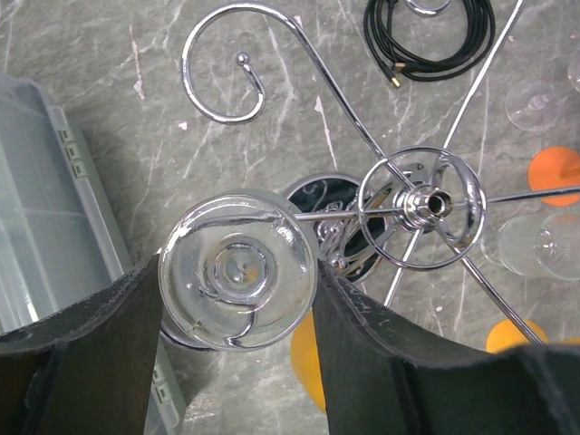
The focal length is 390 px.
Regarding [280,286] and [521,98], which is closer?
[280,286]

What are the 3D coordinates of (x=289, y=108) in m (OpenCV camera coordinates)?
(-0.001, -0.142, 0.510)

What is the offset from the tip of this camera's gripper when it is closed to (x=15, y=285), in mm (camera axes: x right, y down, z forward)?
(-189, 33, 130)

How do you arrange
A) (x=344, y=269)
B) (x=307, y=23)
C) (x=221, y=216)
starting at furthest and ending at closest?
(x=307, y=23), (x=344, y=269), (x=221, y=216)

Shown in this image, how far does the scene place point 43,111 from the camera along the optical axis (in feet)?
1.244

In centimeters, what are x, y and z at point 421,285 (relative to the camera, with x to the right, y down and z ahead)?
(16.3, 8.4, 50.2)

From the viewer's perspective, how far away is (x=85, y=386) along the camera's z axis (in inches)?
2.77

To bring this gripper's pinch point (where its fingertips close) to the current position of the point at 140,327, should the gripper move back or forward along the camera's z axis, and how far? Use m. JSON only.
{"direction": "back", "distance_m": 0.043}

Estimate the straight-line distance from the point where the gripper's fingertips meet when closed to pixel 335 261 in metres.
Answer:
0.331

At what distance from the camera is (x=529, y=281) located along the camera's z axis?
19.99 inches

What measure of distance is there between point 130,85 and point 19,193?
0.257 metres

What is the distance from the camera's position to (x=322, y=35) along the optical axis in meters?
0.518

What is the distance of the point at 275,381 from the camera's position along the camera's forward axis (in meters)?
0.487

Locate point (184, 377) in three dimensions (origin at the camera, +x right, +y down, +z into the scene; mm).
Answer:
(-133, 202, 482)

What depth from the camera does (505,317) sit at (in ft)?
1.652

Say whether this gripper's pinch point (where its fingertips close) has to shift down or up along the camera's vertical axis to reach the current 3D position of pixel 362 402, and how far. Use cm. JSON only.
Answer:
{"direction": "down", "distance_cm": 1.8}

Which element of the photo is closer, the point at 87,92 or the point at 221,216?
the point at 221,216

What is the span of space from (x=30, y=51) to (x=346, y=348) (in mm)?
608

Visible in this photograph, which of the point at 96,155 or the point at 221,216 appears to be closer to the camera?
the point at 221,216

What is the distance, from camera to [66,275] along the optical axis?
315 millimetres

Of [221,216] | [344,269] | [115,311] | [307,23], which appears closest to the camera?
[115,311]

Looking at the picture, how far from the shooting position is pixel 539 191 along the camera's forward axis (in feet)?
1.695

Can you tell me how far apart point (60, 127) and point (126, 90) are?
142 millimetres

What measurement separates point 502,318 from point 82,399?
53.5 cm

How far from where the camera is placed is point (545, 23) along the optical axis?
531 millimetres

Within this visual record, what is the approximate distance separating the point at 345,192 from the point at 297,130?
0.332 ft

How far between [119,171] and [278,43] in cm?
26.9
